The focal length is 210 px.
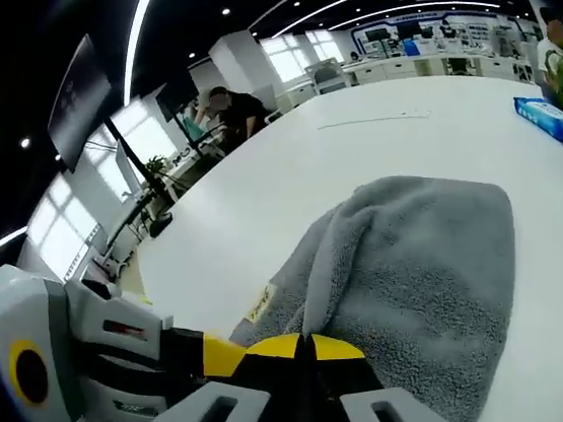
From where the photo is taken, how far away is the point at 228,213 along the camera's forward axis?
1.295ft

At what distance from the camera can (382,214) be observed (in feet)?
0.519

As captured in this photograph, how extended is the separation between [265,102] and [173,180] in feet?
3.999

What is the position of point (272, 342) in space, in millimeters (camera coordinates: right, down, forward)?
(-5, 61, 86)

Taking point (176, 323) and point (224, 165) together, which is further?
point (224, 165)

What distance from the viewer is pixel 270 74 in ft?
11.992

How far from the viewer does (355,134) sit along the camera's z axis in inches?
15.83

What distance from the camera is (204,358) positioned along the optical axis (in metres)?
0.080

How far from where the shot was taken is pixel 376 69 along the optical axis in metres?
1.971

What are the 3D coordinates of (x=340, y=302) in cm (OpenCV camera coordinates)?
(3.9, 6.1, 12.9)

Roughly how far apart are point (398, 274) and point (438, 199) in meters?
0.083

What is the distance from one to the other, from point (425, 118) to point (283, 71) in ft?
16.520

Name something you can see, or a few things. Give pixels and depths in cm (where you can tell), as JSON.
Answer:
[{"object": "small pale label", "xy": [261, 302], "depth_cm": 17.7}, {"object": "person", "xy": [226, 112], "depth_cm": 196.4}, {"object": "counter", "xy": [272, 177], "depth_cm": 42.5}, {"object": "blue packet", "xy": [550, 120]}]

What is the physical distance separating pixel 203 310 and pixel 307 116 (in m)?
0.750

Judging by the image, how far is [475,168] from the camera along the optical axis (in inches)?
6.86

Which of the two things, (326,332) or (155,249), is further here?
(155,249)

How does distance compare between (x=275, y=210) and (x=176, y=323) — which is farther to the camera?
(x=275, y=210)

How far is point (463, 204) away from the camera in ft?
0.448
